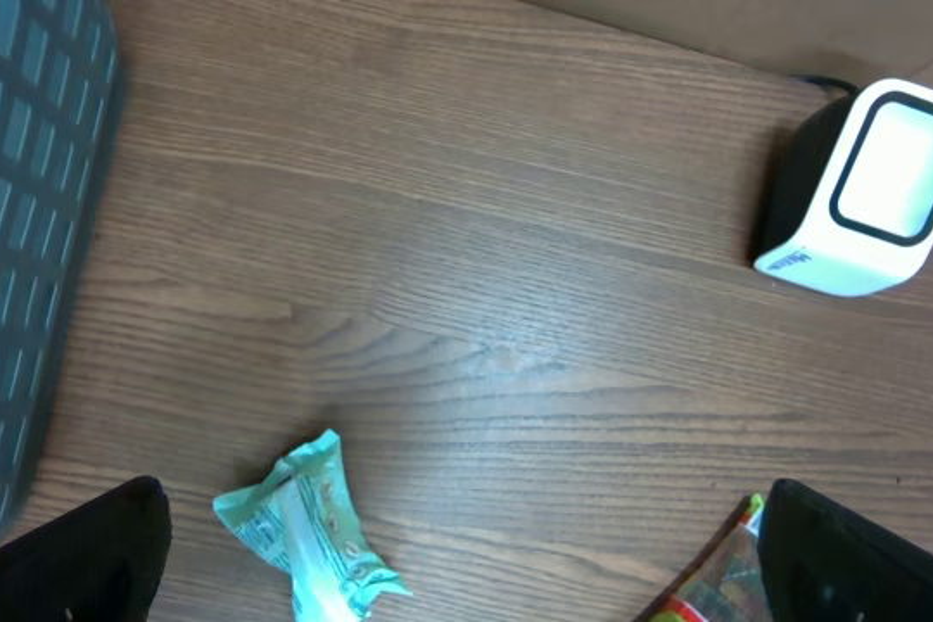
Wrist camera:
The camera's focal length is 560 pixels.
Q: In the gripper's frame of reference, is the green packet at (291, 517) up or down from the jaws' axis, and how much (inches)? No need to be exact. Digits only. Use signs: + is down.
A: 7
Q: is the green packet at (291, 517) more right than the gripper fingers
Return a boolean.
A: false
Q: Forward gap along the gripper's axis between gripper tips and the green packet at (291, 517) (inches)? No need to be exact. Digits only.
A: 6
